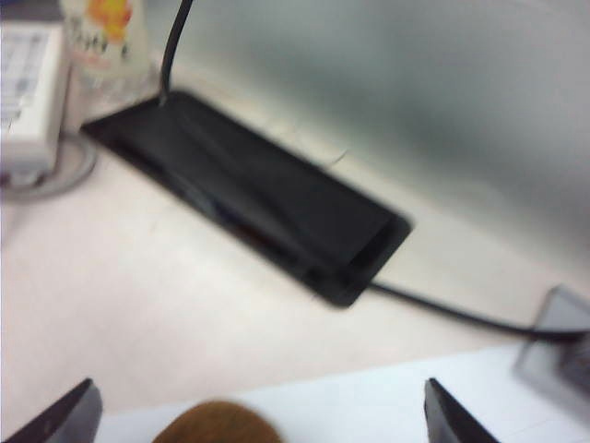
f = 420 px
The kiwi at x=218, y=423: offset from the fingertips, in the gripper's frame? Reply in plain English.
In the gripper's frame, the offset from the fingertips to the kiwi at x=218, y=423 is 2.4 centimetres left, 7.2 centimetres down and 3.6 centimetres forward.

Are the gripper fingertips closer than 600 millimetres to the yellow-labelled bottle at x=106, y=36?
yes

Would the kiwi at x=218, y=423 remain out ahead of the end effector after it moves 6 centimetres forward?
no

